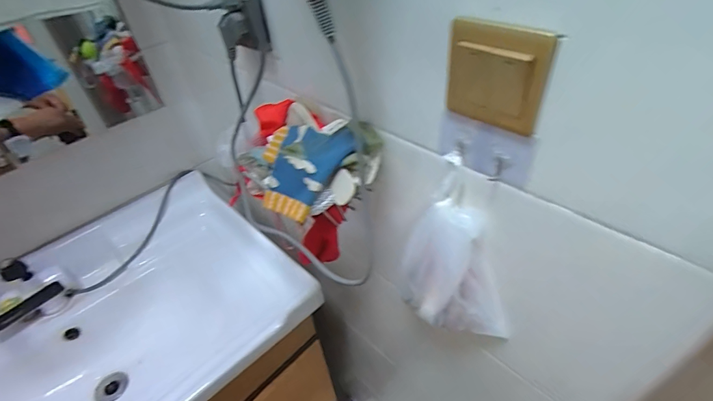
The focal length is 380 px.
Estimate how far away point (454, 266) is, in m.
0.422
